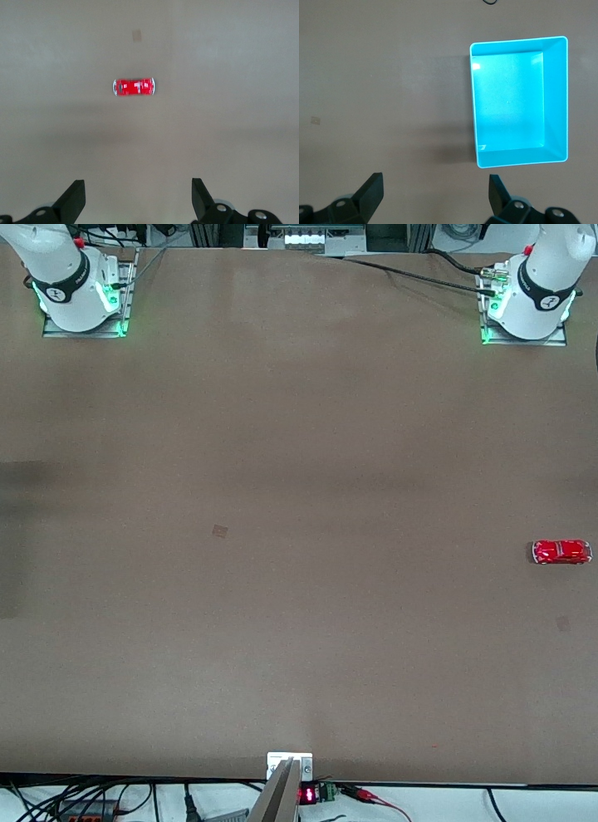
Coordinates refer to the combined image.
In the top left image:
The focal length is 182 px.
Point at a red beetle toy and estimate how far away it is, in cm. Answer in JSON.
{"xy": [134, 87], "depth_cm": 50.5}
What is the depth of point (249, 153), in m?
0.57
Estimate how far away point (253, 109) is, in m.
0.54
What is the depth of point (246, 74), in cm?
51.1
